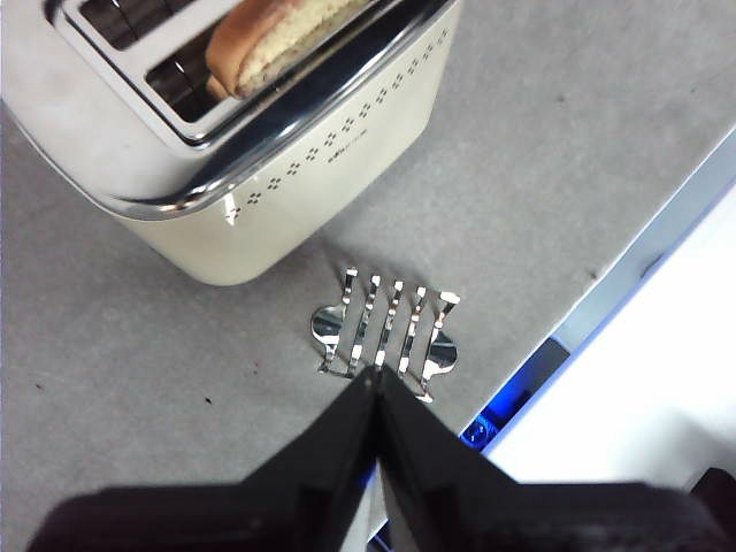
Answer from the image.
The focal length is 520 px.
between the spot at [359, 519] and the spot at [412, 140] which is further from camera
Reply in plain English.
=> My answer is the spot at [412, 140].
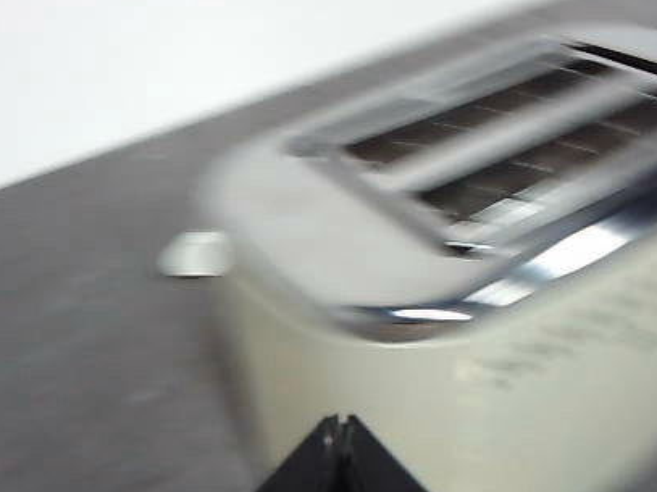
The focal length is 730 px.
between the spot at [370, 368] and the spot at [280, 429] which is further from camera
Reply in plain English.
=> My answer is the spot at [280, 429].
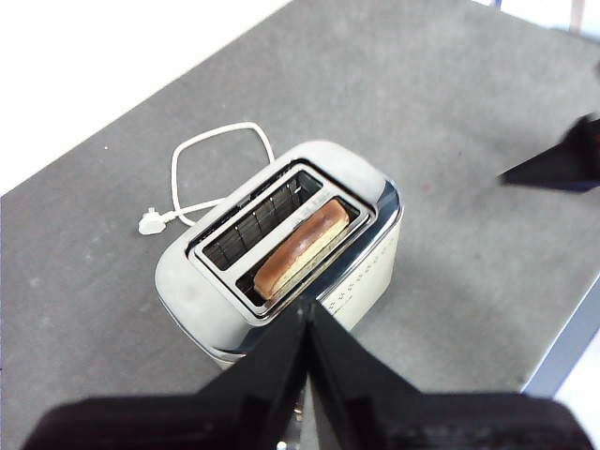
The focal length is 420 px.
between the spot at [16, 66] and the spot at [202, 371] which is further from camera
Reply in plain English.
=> My answer is the spot at [16, 66].
